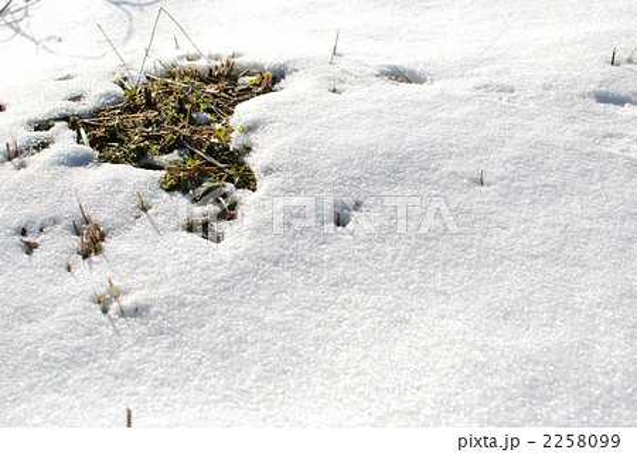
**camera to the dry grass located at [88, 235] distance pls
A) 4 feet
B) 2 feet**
A

